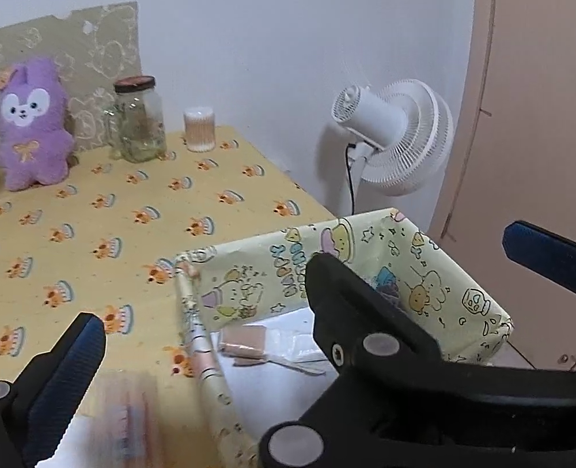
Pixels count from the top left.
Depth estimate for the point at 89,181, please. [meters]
0.505 meters
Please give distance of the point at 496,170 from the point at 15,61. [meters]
1.352 meters
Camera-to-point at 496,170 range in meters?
1.056 meters
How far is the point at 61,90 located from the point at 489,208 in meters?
1.294 meters
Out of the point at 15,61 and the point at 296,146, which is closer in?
the point at 15,61
